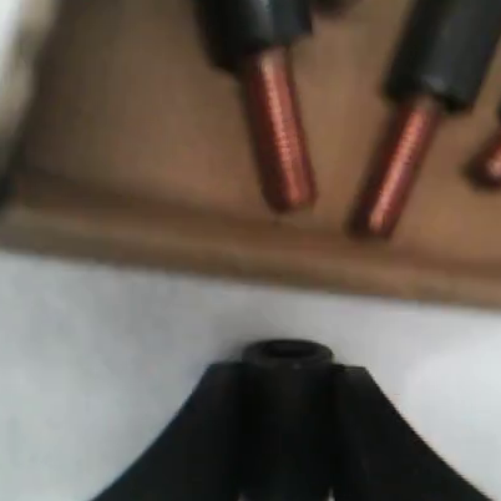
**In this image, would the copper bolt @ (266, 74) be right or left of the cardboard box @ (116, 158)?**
right

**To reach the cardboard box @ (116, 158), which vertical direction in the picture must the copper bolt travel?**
down

